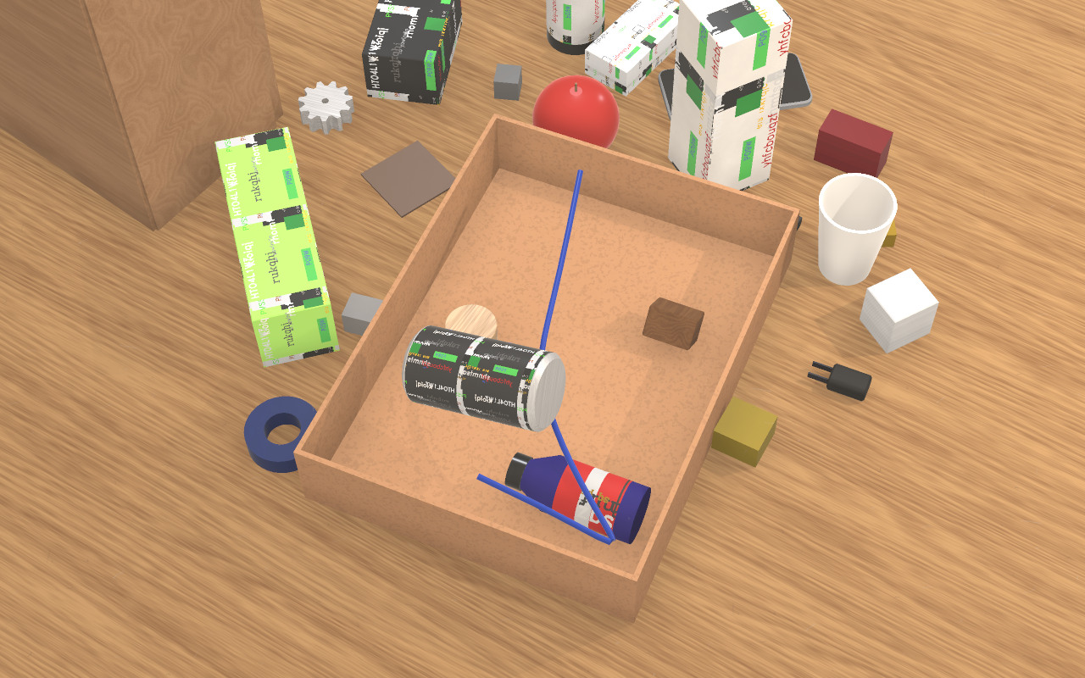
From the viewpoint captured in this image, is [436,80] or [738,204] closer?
[738,204]

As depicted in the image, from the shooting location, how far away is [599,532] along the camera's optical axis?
1.401 meters

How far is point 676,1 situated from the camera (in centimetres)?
178.0

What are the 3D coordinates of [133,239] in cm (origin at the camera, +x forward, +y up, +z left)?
(160.9, 9.4, 38.6)

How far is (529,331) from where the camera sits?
1.539 m

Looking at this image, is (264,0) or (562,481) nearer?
(562,481)

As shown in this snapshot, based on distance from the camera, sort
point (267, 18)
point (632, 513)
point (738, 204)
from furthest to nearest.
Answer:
point (267, 18), point (738, 204), point (632, 513)

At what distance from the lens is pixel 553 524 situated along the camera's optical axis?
1.427 metres

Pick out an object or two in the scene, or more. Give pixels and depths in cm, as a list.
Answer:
- gear [325, 107]: 167.5 cm

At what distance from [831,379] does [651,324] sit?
164 mm

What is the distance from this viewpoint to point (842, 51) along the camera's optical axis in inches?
68.35

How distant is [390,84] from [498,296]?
27.0 centimetres

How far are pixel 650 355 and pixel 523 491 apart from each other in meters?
0.190

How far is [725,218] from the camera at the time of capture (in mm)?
1569

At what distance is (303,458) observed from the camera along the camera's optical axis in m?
1.388

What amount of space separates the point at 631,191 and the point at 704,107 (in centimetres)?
11.6

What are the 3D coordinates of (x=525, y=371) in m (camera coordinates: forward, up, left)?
(1.357, -0.026, 0.014)

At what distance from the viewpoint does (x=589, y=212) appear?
161.7cm
